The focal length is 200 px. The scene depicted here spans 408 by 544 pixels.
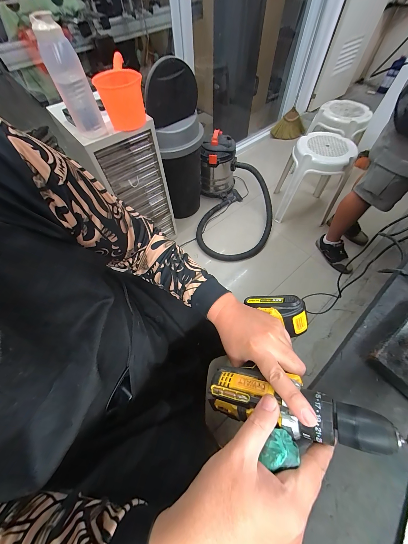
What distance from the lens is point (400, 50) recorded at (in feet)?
5.461

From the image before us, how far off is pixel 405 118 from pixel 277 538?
1.052m

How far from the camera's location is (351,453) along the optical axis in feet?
0.735

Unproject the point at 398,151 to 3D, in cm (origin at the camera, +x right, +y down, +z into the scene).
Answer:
(70.2, -43.4, 71.3)

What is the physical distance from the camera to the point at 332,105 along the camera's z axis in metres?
1.263

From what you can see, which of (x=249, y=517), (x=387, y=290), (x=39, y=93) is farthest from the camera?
(x=39, y=93)

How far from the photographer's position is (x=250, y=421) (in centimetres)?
20.2

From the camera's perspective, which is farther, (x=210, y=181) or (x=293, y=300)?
(x=210, y=181)

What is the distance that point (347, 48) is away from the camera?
1522mm

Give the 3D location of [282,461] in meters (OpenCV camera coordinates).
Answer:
(0.073, 0.176, 0.183)

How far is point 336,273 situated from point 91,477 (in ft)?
4.240

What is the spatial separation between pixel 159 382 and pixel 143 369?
0.231 feet

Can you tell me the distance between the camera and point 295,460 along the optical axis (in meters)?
0.185

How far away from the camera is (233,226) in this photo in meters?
1.425

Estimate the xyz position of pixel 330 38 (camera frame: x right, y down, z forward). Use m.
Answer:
(0.733, -1.353, 1.145)

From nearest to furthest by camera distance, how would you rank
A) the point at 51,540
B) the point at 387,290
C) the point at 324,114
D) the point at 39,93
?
the point at 51,540
the point at 387,290
the point at 39,93
the point at 324,114

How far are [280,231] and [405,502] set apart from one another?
132.5cm

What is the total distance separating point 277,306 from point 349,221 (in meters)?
1.009

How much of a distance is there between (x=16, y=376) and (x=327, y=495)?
0.325 m

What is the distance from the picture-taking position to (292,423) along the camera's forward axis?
21.1 centimetres

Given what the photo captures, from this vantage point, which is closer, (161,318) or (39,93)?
(161,318)

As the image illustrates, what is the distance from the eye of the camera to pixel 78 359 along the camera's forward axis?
0.898 ft

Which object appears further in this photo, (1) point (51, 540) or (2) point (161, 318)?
(2) point (161, 318)
